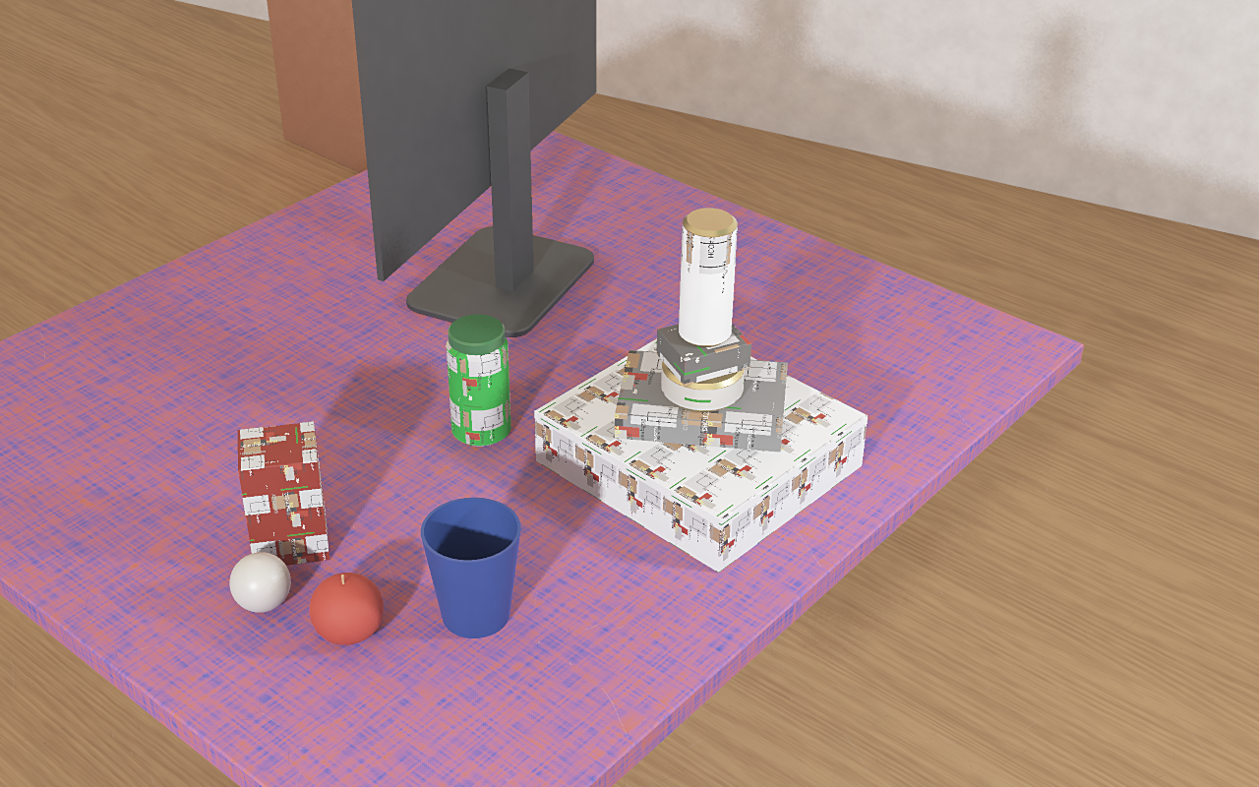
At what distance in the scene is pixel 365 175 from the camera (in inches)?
88.76

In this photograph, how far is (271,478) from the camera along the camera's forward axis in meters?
1.524

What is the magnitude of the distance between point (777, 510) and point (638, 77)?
2724 mm

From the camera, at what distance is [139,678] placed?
1.462 metres

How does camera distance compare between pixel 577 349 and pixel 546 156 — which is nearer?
pixel 577 349

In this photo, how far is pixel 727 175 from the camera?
3894 millimetres

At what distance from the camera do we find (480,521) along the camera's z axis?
4.982ft

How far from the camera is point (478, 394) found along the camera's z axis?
1.702 m

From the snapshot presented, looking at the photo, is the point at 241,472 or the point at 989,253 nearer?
the point at 241,472

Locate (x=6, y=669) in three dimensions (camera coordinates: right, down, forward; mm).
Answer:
(-978, 433, 2522)

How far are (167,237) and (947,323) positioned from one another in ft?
7.233

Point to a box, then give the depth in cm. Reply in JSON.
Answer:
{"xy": [695, 479], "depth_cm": 159.8}

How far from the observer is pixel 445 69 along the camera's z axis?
5.727 ft

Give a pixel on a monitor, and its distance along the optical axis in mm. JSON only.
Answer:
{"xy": [468, 137], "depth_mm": 1836}

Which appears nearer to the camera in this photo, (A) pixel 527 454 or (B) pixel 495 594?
(B) pixel 495 594

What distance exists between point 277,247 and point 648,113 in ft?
7.230

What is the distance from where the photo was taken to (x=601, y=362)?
1.884m

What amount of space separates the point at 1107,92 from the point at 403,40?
94.96 inches

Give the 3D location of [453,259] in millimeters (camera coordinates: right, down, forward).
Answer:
(-224, -171, 2052)
